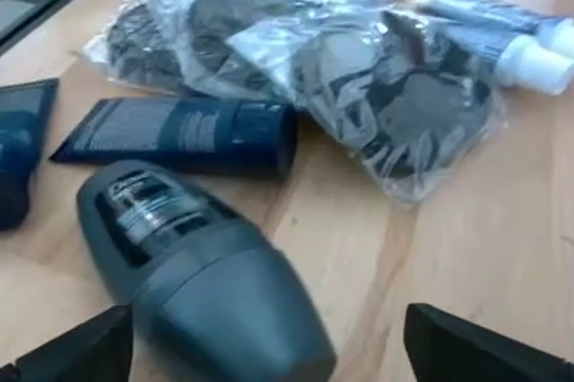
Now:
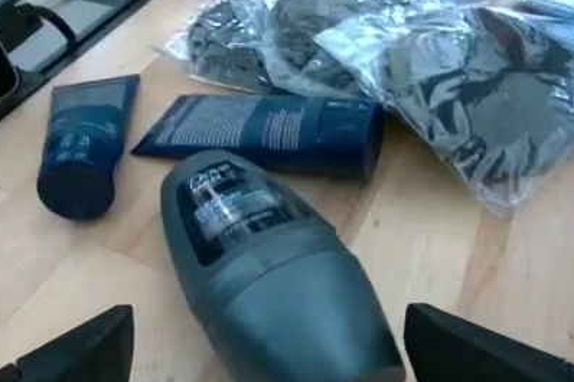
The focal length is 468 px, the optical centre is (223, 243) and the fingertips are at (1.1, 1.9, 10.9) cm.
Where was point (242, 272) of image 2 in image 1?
[175, 272]
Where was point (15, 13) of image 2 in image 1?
out of view
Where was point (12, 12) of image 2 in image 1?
out of view
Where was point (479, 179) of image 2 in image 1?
[387, 175]
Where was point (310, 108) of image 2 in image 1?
[225, 110]
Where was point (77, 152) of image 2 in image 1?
out of view
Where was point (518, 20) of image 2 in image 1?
[421, 23]
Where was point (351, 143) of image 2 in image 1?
[264, 143]
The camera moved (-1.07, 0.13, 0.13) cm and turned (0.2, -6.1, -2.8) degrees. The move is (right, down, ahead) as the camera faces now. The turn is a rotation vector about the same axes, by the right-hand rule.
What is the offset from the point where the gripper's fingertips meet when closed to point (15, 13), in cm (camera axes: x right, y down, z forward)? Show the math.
Match in image 1: out of view, so can't triangulate
Depth ≈ 23.7 cm
Right of the camera ≈ -10.7 cm
Down from the camera ≈ -11.8 cm
Offset = (right, down, depth) − fingertips = (-10.7, -11.8, 23.7) − (1.1, 1.9, 10.9) = (-11.8, -13.7, 12.8) cm
Between the fingers? no
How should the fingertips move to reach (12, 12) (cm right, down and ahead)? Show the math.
Match in image 1: out of view, so can't triangulate
Depth ≈ 23.4 cm
Right of the camera ≈ -10.7 cm
Down from the camera ≈ -11.7 cm
Offset = (right, down, depth) − fingertips = (-10.7, -11.7, 23.4) − (1.1, 1.9, 10.9) = (-11.8, -13.6, 12.5) cm
Between the fingers? no
